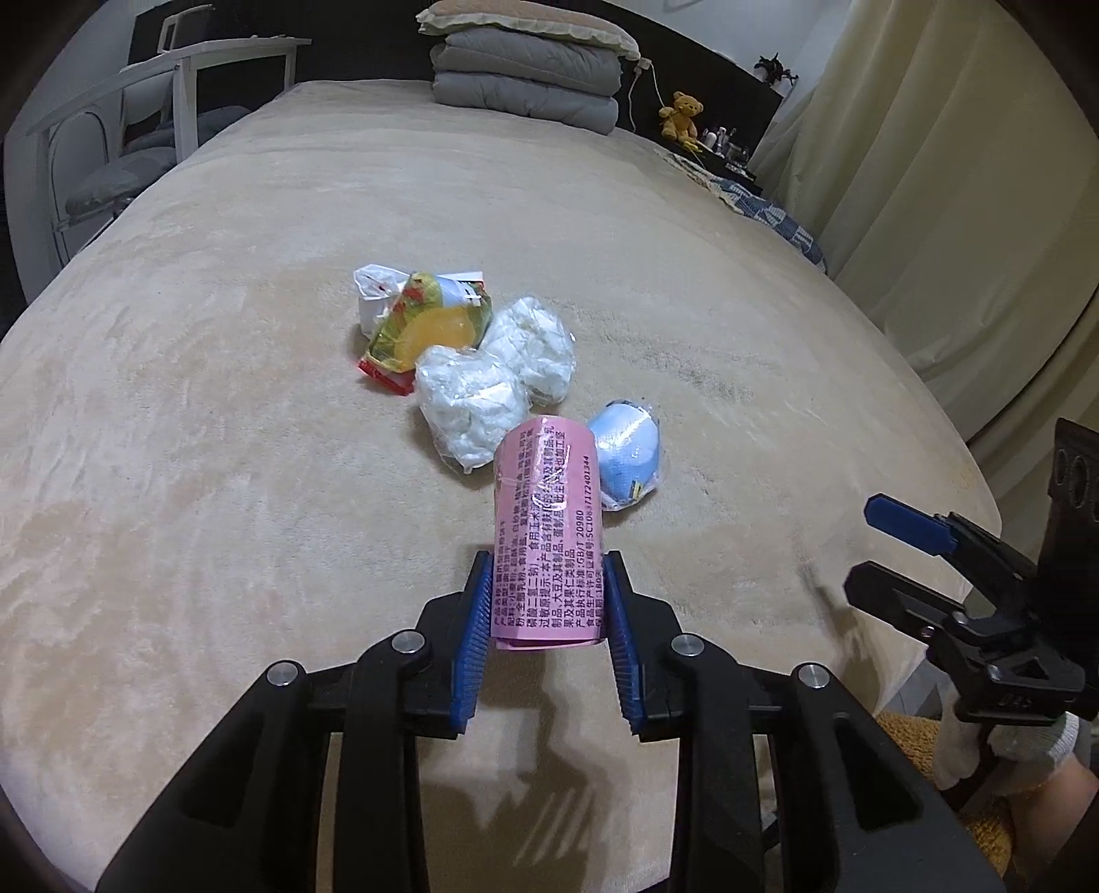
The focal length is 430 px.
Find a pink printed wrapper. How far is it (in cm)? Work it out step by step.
Pixel: (547, 528)
Endpoints: (547, 416), (547, 648)
Size in the image = 648 − 416 = 232 px
True size ≈ 6.2 cm
Distance from the camera = focal length × true size / size in the image = 430 × 6.2 / 232 = 11.5 cm
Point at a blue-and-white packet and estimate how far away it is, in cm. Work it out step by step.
Pixel: (629, 456)
Endpoints: (618, 400), (636, 503)
Size in the image = √((636 − 618)² + (503 − 400)²) = 105 px
True size ≈ 5.3 cm
Distance from the camera = focal length × true size / size in the image = 430 × 5.3 / 105 = 21.7 cm
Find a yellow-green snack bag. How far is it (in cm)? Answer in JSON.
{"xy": [425, 330], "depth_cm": 18.9}
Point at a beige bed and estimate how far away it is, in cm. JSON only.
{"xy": [205, 481], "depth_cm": 14.5}
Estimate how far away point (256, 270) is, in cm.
21.9
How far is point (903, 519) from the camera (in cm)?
16.8
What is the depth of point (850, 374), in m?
0.454
